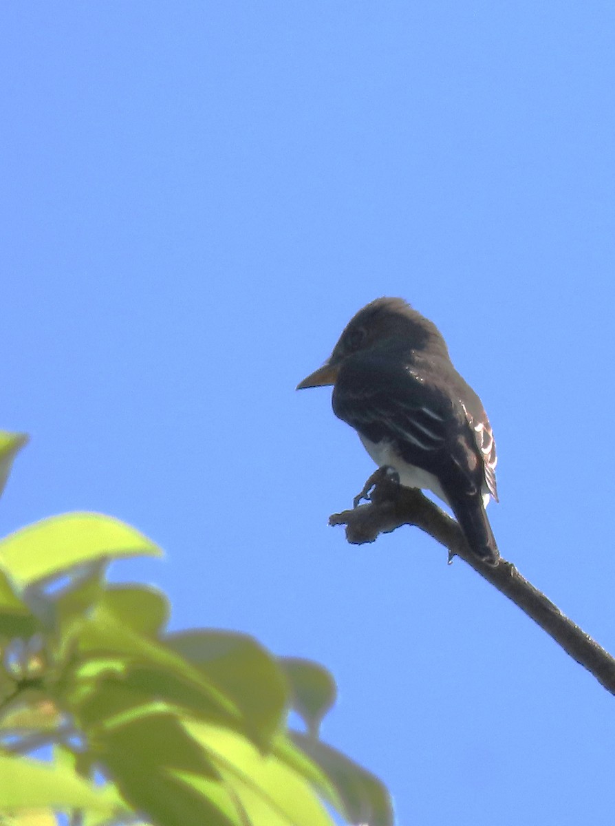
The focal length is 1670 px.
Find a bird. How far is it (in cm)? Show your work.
Position in the image: (416, 411)
Opposite edges: (354, 317), (498, 557)
Size in pixels = sqrt((498 - 354)^2 + (557 - 317)^2) = 280 px
Real size ≈ 14.5 cm
Distance from the camera = focal length * real size / size in pixels = 1670 * 14.5 / 280 = 86.5 cm
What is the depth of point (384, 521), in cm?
62.4
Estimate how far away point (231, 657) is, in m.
0.327
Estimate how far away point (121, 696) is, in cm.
33.7
